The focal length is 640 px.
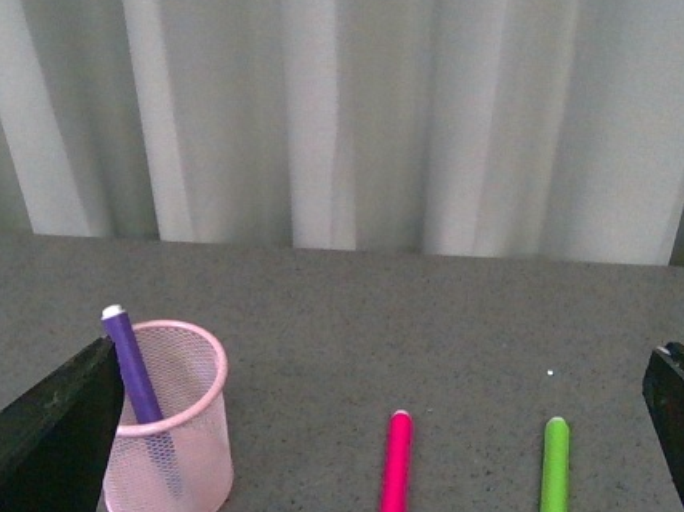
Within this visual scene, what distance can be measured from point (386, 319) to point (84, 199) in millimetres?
339

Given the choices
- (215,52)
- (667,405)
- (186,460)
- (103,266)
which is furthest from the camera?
(103,266)

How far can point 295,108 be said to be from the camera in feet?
1.914

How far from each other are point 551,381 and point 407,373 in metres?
0.110

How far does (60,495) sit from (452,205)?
0.575 m

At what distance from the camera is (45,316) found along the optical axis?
560 millimetres

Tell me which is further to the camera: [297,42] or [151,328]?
[297,42]

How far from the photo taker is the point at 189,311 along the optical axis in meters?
0.569

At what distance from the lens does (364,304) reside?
0.578 m

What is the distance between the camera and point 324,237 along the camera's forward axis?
654mm

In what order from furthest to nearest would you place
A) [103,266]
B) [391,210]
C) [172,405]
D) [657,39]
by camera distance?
1. [391,210]
2. [103,266]
3. [657,39]
4. [172,405]

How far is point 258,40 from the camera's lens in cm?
59.5

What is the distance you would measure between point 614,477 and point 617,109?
0.319 meters

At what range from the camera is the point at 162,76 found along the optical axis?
55.5 cm

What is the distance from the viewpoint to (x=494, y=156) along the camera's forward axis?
23.19 inches

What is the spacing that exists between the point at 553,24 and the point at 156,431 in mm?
459

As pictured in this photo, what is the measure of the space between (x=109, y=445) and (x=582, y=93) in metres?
0.577

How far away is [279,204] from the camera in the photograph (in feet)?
2.270

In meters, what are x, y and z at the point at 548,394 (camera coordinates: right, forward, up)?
(0.154, 0.488, -0.103)

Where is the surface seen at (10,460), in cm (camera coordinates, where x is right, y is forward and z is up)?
(-3.7, 7.2, -2.3)

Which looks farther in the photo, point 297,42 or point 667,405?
point 297,42

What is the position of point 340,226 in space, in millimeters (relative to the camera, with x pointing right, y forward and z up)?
(-2, 645, 31)

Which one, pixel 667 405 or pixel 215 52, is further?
pixel 215 52
